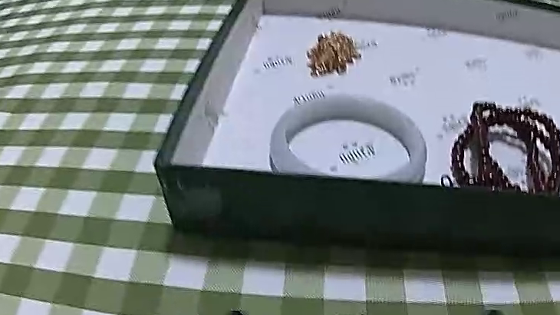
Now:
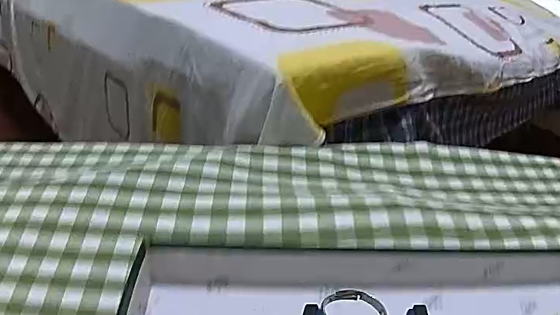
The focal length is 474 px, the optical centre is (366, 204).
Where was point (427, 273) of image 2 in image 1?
[528, 29]
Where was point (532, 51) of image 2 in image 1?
out of view
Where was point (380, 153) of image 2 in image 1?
out of view
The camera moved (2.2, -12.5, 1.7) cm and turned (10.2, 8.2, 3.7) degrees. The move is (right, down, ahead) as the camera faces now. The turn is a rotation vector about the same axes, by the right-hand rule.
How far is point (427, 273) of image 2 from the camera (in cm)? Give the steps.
Match in image 1: (528, 29)
Lens distortion: too large to triangulate
Depth ≈ 33.4 cm
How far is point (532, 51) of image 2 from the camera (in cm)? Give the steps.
Match in image 1: out of view, so can't triangulate
Depth ≈ 110.4 cm
